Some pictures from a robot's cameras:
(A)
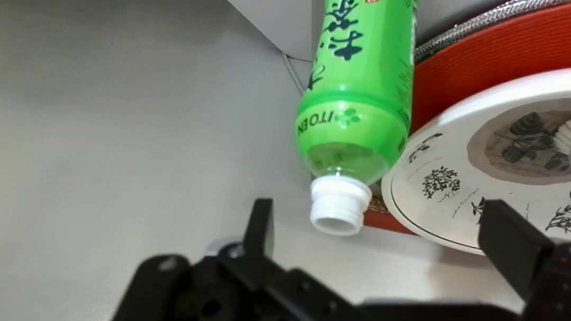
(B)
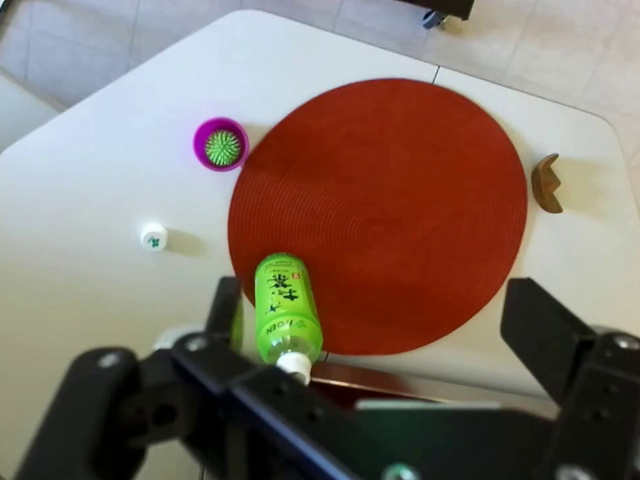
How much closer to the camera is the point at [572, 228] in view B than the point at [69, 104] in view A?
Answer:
14.2 cm.
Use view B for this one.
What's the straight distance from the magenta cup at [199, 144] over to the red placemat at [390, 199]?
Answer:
23.2 cm.
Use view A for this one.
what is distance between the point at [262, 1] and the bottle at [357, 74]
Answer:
55.3 cm.
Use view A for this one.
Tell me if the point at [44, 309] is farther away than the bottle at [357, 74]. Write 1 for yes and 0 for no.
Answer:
1
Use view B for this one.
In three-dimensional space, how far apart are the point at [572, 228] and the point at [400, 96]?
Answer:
28.0 cm.
